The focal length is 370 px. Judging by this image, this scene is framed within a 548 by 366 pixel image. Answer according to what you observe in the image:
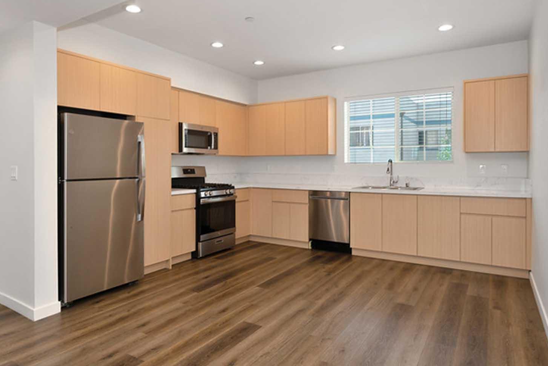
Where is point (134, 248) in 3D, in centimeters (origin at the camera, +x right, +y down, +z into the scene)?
(-143, 66, 377)

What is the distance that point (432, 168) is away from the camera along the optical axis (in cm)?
509

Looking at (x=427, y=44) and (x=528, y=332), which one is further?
(x=427, y=44)

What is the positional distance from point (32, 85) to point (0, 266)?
171 cm

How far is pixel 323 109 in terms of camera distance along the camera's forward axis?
5.51m

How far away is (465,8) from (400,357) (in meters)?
3.13

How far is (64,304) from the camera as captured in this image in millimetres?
3252

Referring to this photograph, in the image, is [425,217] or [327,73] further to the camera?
[327,73]

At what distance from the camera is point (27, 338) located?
8.83 ft

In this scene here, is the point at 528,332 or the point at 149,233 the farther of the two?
the point at 149,233

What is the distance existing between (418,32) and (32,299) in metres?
4.60

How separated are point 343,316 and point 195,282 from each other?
1.60 m

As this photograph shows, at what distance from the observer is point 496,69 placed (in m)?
4.66

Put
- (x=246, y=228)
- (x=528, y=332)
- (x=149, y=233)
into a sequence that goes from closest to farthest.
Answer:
(x=528, y=332)
(x=149, y=233)
(x=246, y=228)

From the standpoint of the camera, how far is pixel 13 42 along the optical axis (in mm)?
3123

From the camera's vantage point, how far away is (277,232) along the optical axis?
5629 mm

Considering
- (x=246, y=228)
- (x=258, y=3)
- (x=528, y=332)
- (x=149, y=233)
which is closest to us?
(x=528, y=332)

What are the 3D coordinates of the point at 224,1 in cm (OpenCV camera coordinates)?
(-46, -167, 334)

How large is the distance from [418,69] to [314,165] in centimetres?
203

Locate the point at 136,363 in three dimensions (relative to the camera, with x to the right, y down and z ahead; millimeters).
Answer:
(-867, 1117, 2351)

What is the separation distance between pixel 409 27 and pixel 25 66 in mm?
3762

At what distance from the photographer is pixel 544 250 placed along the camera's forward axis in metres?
2.95

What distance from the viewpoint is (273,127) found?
599cm
